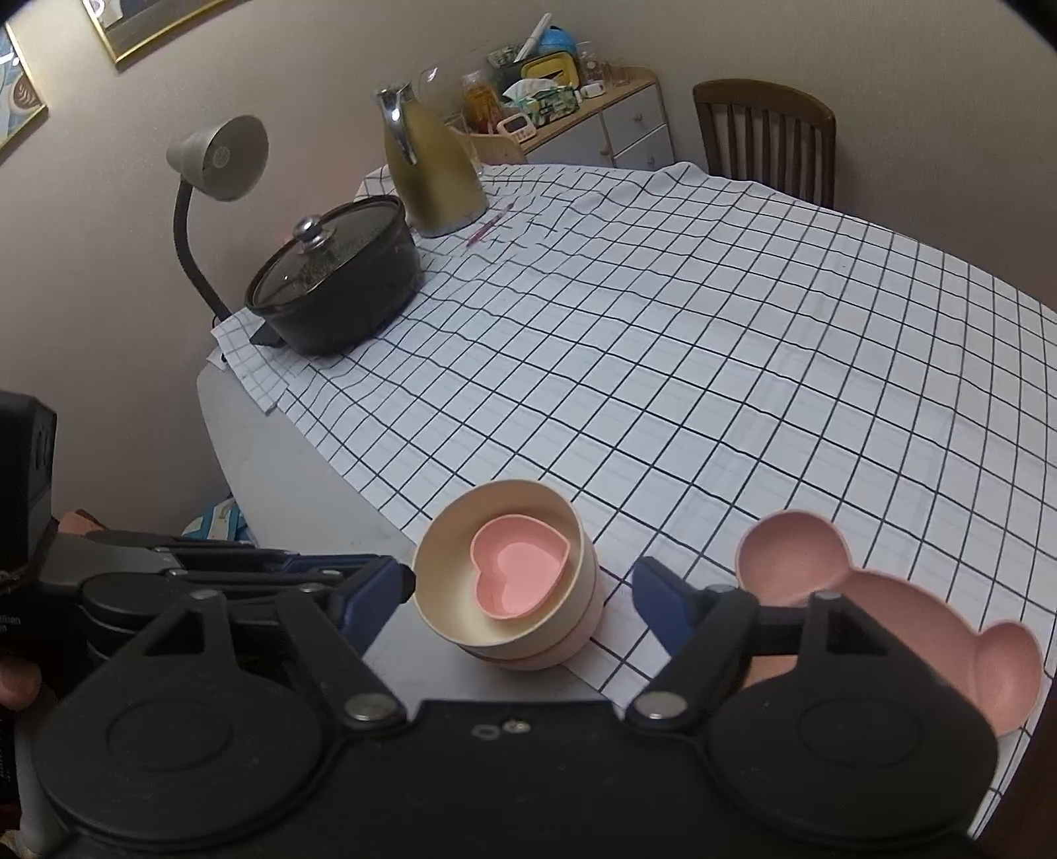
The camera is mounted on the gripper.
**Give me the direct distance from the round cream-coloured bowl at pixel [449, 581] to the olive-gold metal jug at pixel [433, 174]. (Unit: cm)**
67

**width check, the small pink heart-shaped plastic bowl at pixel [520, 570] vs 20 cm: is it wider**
no

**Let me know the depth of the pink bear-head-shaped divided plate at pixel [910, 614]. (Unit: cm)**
21

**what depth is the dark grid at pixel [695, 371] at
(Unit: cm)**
44

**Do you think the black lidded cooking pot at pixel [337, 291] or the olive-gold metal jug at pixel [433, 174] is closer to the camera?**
black lidded cooking pot

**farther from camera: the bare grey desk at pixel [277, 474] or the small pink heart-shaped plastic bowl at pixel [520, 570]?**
bare grey desk

